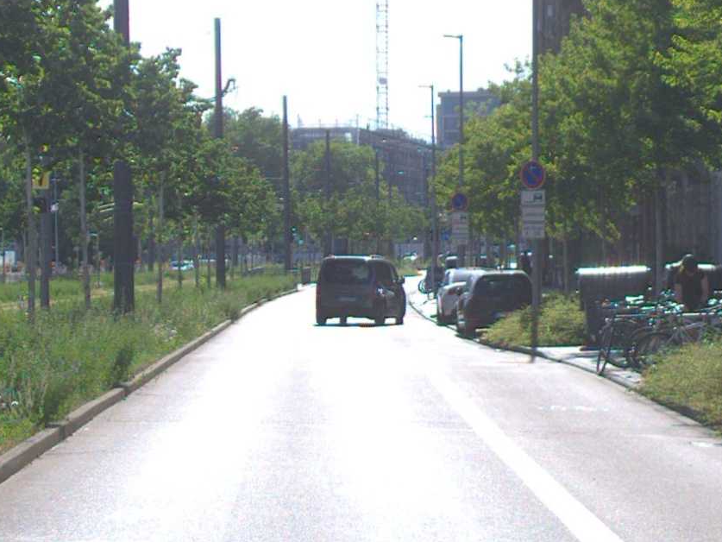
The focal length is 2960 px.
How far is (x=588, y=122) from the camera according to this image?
217 ft

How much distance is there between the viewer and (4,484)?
62.8 ft

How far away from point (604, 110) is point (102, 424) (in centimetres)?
3158

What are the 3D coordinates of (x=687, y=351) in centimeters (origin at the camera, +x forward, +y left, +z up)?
(3939, -435, -107)

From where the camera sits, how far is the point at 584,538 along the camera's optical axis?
1724cm

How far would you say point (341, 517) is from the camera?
1852 centimetres

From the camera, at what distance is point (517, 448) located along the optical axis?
2598 cm

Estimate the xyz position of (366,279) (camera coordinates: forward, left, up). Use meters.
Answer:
(77.19, -0.13, -0.21)

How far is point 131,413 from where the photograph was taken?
1155 inches

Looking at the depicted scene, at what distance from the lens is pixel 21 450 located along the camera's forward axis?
859 inches

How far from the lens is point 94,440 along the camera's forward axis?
2520cm

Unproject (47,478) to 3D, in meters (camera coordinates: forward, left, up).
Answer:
(21.04, 2.24, -1.47)

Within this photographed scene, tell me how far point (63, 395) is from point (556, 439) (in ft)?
15.4

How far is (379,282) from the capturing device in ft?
252

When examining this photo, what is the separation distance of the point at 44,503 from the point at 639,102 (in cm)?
3863
